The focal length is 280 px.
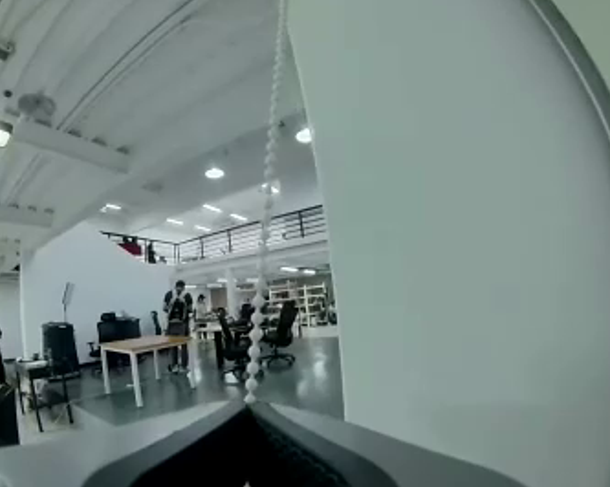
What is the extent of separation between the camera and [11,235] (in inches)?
100.40

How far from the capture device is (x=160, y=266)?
448.8cm

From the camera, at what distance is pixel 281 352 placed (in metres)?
4.374

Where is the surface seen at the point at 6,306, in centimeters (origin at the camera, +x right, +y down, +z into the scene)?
(-469.1, 91.2, 276.5)

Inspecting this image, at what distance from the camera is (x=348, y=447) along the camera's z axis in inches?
2.73

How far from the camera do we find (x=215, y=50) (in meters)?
1.282

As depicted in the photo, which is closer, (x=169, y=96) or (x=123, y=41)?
(x=123, y=41)

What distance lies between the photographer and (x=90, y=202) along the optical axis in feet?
6.950

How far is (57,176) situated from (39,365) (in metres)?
2.186

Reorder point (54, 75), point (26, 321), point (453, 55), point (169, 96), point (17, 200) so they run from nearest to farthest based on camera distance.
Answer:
point (453, 55) → point (54, 75) → point (169, 96) → point (17, 200) → point (26, 321)

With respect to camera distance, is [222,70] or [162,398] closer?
[222,70]

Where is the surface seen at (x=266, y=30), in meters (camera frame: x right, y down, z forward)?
(-0.157, -1.094, 1.229)

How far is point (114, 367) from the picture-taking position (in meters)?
3.384

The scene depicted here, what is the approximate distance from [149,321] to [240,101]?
4172 mm

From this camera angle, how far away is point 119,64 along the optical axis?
1.162 meters

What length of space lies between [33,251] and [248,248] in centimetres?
337.7

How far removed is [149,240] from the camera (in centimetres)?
413.3

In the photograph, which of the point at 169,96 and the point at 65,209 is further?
the point at 65,209

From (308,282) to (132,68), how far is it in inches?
165.08

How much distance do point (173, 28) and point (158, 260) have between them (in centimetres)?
406.4

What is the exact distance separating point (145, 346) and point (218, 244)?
224.2cm

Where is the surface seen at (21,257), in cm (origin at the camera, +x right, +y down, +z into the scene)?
(-396.7, 10.0, 266.5)

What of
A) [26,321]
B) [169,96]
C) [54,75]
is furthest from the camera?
[26,321]
